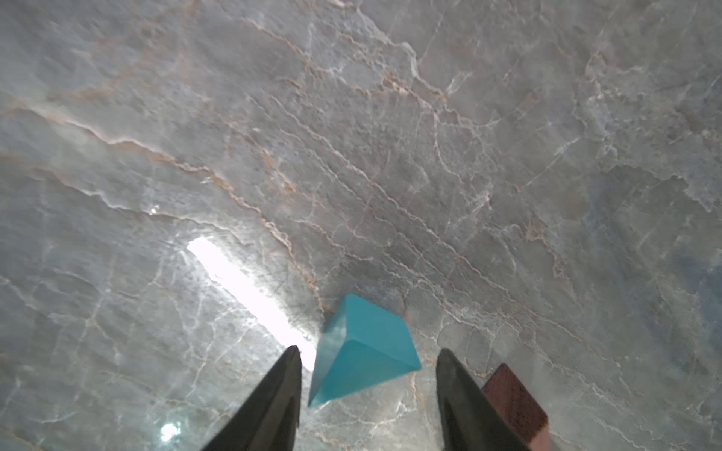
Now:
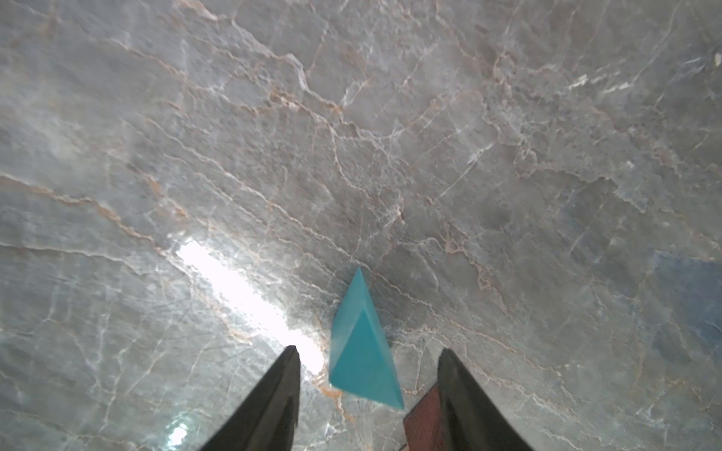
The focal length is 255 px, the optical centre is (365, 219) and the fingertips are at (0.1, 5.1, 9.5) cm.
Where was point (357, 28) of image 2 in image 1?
[468, 22]
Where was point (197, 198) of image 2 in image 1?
[306, 173]
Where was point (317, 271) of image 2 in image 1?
[406, 250]
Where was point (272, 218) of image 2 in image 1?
[371, 197]
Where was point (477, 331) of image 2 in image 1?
[547, 318]
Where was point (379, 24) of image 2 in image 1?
[488, 19]
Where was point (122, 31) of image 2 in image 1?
[257, 11]
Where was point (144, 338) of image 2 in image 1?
[240, 307]
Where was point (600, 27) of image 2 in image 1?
[685, 34]
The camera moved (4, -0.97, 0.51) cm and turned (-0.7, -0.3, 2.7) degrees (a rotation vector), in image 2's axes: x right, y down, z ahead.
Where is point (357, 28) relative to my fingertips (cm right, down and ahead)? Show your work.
In image 1: (468, 22)
Lens distortion: small
With the camera's turn undone = (468, 22) rotated by (0.7, 0.3, -2.7) degrees = (461, 12)
Shift in x = 461 - 357 = 104 px
Pixels from centre = 461 - 365 = 96 px
Depth = (focal length · move right - pixels from centre · move ahead) / shift = (255 · 4 - 96 · 0.51) / 104 = (1020 - 48.96) / 104 = 971.04 / 104 = 9.3 cm
Right of the camera ≈ -0.3 cm
Down from the camera ≈ -6.5 cm
Offset = (right, down, depth) - fingertips = (-0.3, -6.5, 9.3) - (0.1, 5.1, 9.5) = (-0.4, -11.6, -0.2) cm
Between the fingers? no
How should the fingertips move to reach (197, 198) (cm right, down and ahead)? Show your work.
In image 1: (306, 173)
Lens distortion: small
With the camera's turn undone = (306, 173) rotated by (0.7, 0.3, -2.7) degrees = (305, 173)
Shift in x = 305 - 197 = 108 px
Pixels from centre = 305 - 365 = -60 px
Depth = (focal length · move right - pixels from centre · move ahead) / shift = (255 · 4 - (-60) · 0.51) / 108 = (1020 - (-30.6)) / 108 = 1050.6 / 108 = 9.7 cm
Right of the camera = (x - centre x) · depth / focal length = (197 - 365) · 9.7 / 255 = -6.4 cm
Down from the camera = (y - centre y) · depth / focal length = (198 - 219) · 9.7 / 255 = -0.8 cm
Offset = (right, down, depth) - fingertips = (-6.4, -0.8, 9.7) - (0.1, 5.1, 9.5) = (-6.5, -5.9, 0.2) cm
Between the fingers? no
